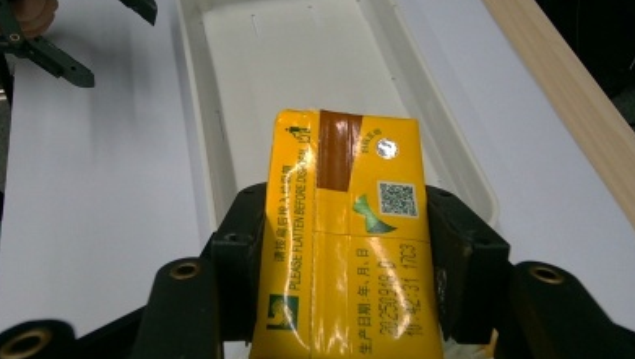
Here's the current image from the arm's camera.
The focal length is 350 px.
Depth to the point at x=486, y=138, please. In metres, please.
~0.336 m.

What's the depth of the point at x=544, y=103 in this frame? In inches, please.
~14.1 in.

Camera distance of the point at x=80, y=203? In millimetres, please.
~281 mm.

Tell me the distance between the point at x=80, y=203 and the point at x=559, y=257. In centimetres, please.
~39.4 cm.

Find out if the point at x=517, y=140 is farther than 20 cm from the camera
Yes.

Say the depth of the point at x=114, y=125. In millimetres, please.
~315 mm.

